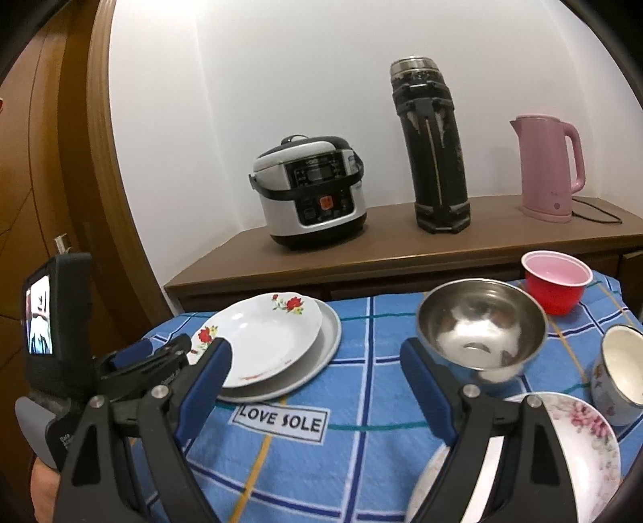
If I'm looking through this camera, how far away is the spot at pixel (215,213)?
Roughly 691 millimetres

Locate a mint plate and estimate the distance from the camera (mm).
Not visible

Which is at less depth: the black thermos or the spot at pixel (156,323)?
The black thermos

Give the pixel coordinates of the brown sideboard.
(402,258)

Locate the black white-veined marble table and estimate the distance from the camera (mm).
Not found

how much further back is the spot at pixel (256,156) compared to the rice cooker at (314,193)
Roughly 300 millimetres

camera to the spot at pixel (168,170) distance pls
Roughly 503 millimetres

